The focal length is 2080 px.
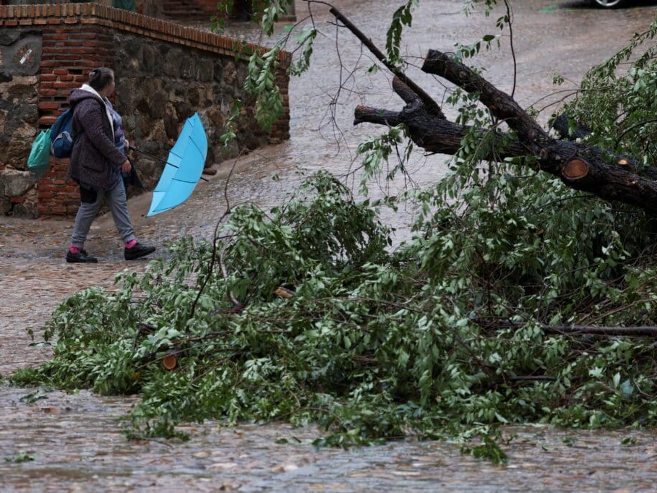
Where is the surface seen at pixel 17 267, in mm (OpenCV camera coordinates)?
(-2543, 169, 17023)

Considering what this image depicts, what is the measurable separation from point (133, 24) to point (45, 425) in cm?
1295

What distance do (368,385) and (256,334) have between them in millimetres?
805

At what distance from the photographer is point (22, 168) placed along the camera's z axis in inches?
830

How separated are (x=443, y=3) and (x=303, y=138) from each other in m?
14.4

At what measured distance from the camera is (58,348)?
1085 cm

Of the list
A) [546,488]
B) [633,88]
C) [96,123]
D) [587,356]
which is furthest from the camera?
[96,123]

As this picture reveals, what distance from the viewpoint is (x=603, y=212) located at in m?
11.4

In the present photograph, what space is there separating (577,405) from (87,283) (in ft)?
25.7

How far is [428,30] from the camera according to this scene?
3419 cm

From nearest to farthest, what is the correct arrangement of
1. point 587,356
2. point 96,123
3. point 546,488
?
point 546,488 → point 587,356 → point 96,123

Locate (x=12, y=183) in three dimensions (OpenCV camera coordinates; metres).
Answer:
(-3.21, -0.64, 21.15)

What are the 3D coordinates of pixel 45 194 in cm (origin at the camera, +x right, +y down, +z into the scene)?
(-282, -51, 2069)

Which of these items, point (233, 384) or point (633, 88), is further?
point (633, 88)

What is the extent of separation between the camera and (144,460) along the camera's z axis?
7232 millimetres

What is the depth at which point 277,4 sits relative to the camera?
10.7m

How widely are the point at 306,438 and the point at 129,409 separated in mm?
1379

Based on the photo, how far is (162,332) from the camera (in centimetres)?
975

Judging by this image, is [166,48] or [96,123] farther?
[166,48]

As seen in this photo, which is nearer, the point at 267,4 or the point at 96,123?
the point at 267,4

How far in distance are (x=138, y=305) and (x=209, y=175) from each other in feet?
35.6

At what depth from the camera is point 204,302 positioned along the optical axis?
33.5ft

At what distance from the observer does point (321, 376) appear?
371 inches
